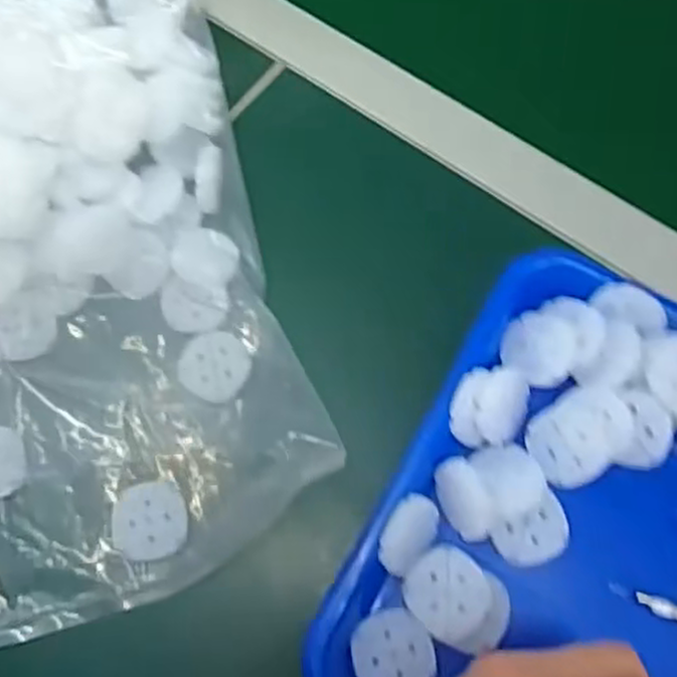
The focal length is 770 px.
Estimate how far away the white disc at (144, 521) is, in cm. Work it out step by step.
Edges: (150, 480), (150, 561)
Physical size ≈ 3.9 cm
Apparent size = 561 - 480 = 81 px
Depth = focal length · physical size / apparent size = 770 · 3.9 / 81 = 37.1 cm
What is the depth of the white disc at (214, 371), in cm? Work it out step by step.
Edges: (176, 366), (252, 366)
Physical size ≈ 3.9 cm
Apparent size = 252 - 176 = 76 px
Depth = focal length · physical size / apparent size = 770 · 3.9 / 76 = 39.5 cm
